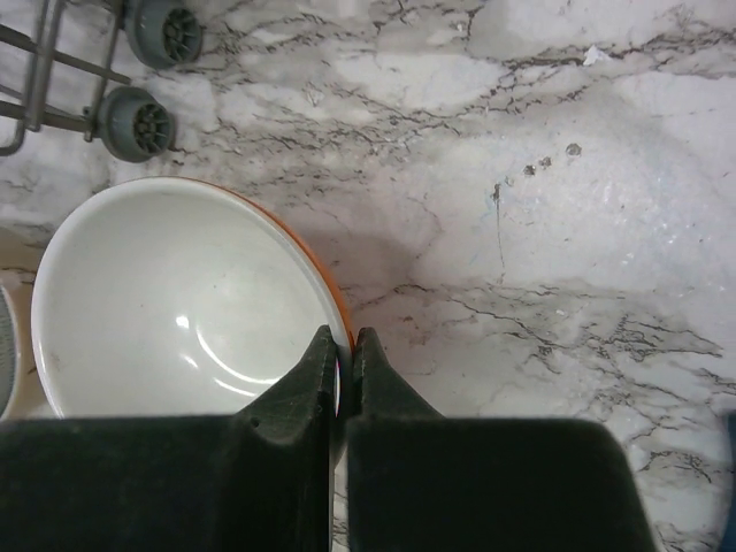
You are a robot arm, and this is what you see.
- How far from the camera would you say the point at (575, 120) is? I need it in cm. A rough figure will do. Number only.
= 19
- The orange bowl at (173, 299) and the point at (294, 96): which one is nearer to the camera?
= orange bowl at (173, 299)
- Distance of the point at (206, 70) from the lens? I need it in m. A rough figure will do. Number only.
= 0.23
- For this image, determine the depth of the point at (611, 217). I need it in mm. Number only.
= 186
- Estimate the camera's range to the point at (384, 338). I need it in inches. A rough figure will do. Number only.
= 9
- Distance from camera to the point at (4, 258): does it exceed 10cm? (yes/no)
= yes
